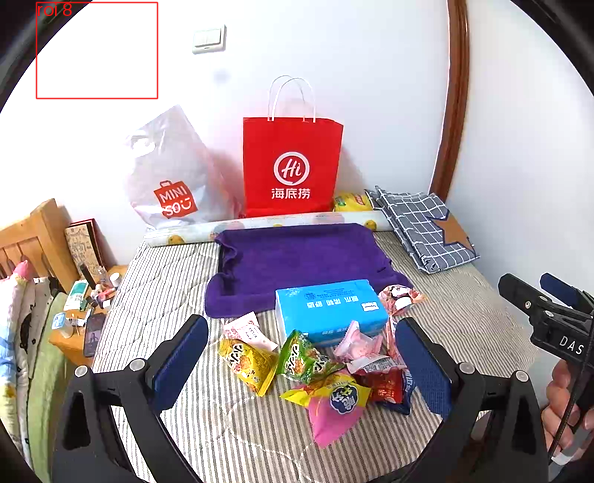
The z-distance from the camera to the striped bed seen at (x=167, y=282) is 40.6 cm.
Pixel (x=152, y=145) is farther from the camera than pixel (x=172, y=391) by 27.4 cm.
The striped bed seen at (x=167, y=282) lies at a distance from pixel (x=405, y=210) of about 64.4 cm.
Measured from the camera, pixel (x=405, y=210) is 62.0 cm away.
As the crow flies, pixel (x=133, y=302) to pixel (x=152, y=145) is 30.7 cm.
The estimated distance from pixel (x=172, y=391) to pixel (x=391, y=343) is 31.6 cm.
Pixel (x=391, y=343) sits 30.7 cm from the camera.
